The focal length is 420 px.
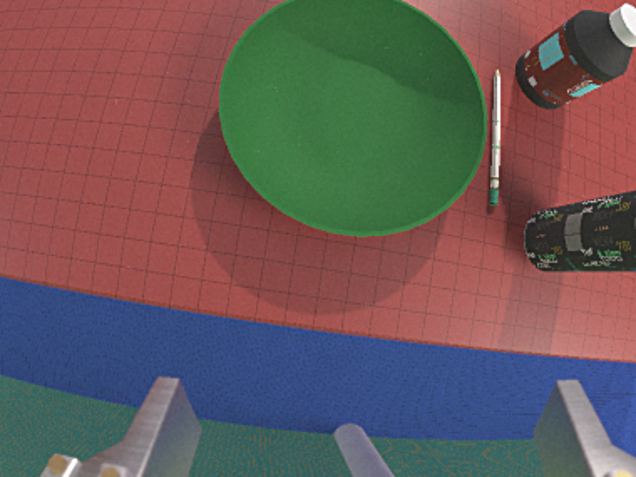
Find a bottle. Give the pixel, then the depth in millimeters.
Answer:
[579, 56], 250 millimeters

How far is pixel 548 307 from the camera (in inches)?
12.43

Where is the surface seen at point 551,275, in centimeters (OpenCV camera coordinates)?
(19.7, 2.8, 31.8)

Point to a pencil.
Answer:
(496,143)

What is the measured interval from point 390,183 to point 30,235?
0.894 feet

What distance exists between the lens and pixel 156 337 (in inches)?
38.53

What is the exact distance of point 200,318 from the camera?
0.996 metres

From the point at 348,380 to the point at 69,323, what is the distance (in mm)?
745

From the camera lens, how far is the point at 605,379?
3.701 feet

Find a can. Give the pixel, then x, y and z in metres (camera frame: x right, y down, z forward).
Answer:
(611, 235), at (0.177, -0.006, 0.213)

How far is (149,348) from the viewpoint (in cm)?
97.4

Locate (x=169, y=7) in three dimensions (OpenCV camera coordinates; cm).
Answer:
(-12.3, -18.9, 29.7)

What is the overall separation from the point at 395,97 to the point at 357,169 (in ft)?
0.220

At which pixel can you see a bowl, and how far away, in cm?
[353, 112], 30.3 cm

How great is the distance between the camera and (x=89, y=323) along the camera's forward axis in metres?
0.959

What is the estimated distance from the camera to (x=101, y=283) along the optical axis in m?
0.275

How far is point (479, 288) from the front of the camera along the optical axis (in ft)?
1.013
